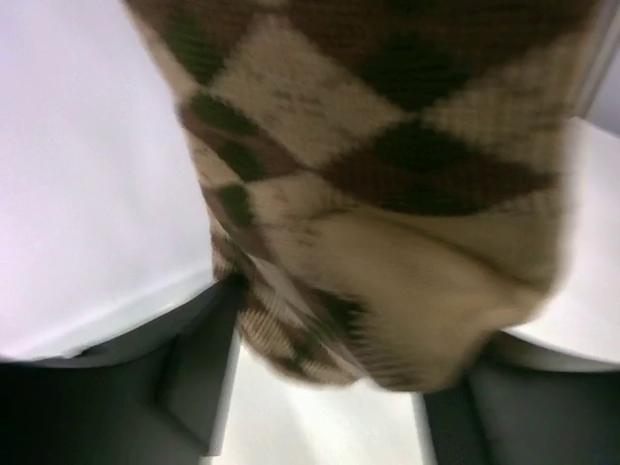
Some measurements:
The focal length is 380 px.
Along the camera's viewing axis, the point at <108, 352> is 7 cm out.
Along the camera's viewing axis, the point at <120, 271> is 31 cm out.
Along the camera's viewing axis, the point at <595, 128> is 44 cm out.
Along the camera's viewing axis, the point at <482, 391> is 7 cm out.
